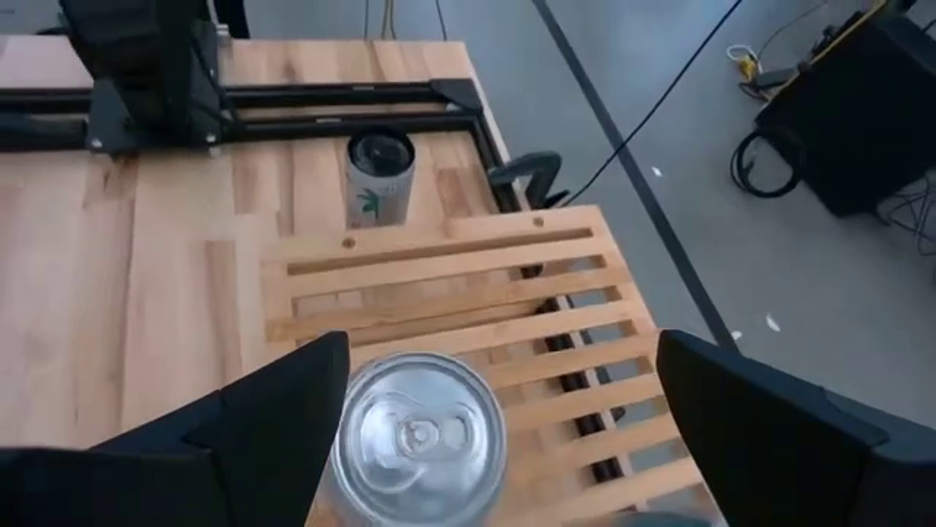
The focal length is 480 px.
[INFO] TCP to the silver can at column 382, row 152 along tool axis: 29.5 centimeters
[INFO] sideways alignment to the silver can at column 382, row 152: 7.8 centimeters left
